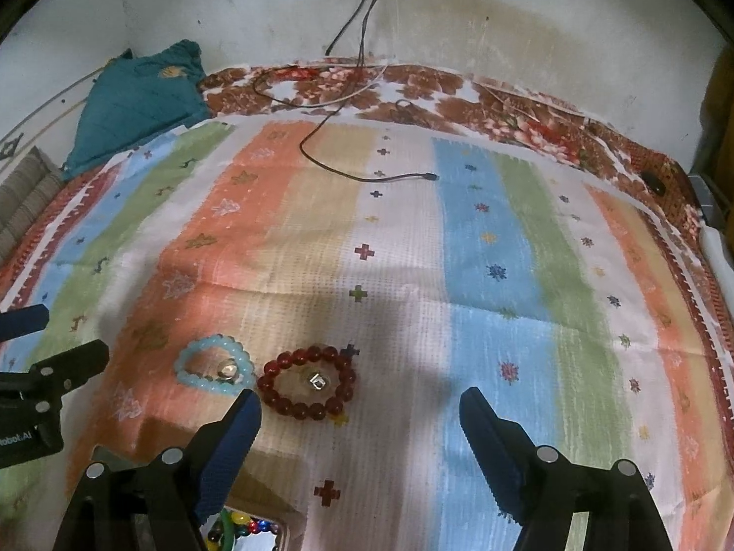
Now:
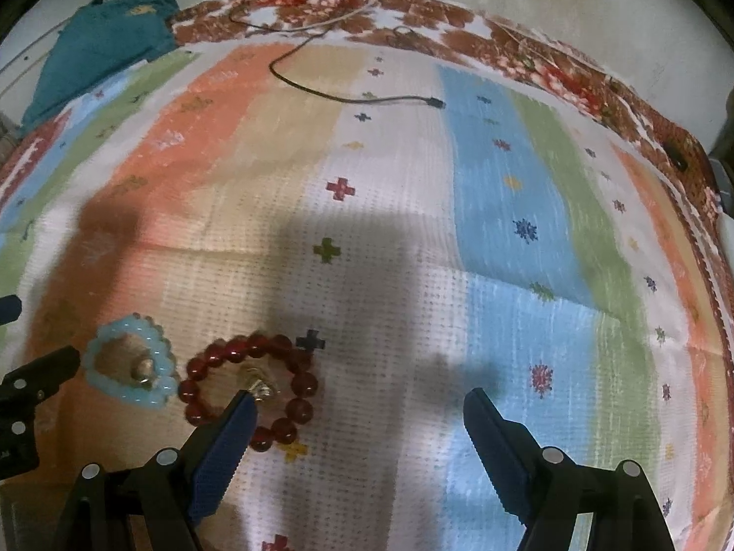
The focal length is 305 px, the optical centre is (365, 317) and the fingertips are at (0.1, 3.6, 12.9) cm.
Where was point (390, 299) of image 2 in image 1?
[401, 322]
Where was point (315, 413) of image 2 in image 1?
[354, 393]
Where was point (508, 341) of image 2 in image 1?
[481, 345]
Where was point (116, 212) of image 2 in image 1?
[195, 261]
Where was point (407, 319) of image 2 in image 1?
[412, 333]
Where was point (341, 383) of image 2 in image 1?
[371, 375]
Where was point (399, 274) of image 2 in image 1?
[406, 306]
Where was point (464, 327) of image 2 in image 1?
[449, 337]
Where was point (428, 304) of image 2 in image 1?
[425, 324]
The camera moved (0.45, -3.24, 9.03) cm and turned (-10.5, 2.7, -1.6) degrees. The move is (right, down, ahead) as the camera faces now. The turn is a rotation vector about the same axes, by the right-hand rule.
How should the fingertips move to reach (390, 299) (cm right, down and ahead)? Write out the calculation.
In image 1: (401, 322)
Lens distortion: small
Without the rotation = (401, 322) rotated by (10.5, -2.7, 1.6) degrees = (387, 267)
Disparity in y = 267 − 299 = -32 px
Pixels from centre = 267 − 317 = -50 px
Depth = (focal length × move down − pixels from centre × move ahead) / disparity = (305 × (-3.24) − (-50) × 9.03) / (-32) = (-988.2 − (-451.5)) / (-32) = -536.7 / (-32) = 16.8 cm
Right of the camera = (x − centre x) × depth / focal length = (390 − 365) × 16.8 / 305 = 1.4 cm
Down from the camera = (y − centre y) × depth / focal length = (299 − 317) × 16.8 / 305 = -1.0 cm
Offset = (right, down, depth) − fingertips = (1.4, -1.0, 16.8) − (0.1, 3.6, 12.9) = (1.3, -4.6, 3.9) cm
Between the fingers? no
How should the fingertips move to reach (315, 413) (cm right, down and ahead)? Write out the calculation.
In image 1: (354, 393)
Lens distortion: small
Without the rotation = (354, 393) rotated by (10.5, -2.7, 1.6) degrees = (339, 335)
Disparity in y = 335 − 413 = -78 px
Pixels from centre = 335 − 317 = 18 px
Depth = (focal length × move down − pixels from centre × move ahead) / disparity = (305 × (-3.24) − 18 × 9.03) / (-78) = (-988.2 − 162.54) / (-78) = -1150.74 / (-78) = 14.8 cm
Right of the camera ≈ -2.5 cm
Down from the camera ≈ 4.8 cm
Offset = (right, down, depth) − fingertips = (-2.5, 4.8, 14.8) − (0.1, 3.6, 12.9) = (-2.6, 1.2, 1.9) cm
Between the fingers? maybe
